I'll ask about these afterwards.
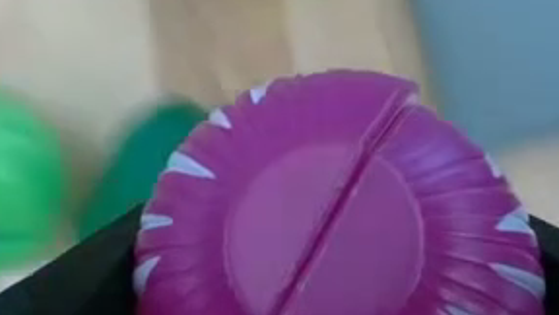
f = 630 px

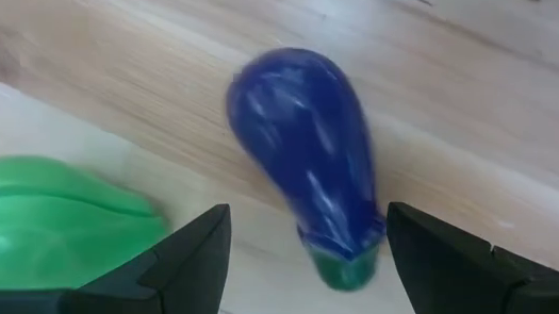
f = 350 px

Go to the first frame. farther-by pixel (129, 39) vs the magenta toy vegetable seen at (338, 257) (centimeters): 13.9
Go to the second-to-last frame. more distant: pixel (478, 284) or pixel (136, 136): pixel (136, 136)
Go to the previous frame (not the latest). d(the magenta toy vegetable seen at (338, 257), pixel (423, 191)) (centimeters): 1.3
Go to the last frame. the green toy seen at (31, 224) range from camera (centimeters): 8.6
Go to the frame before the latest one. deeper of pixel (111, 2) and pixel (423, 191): pixel (111, 2)
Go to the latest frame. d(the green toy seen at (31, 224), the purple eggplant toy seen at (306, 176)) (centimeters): 7.0
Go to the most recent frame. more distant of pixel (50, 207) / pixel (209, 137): pixel (209, 137)
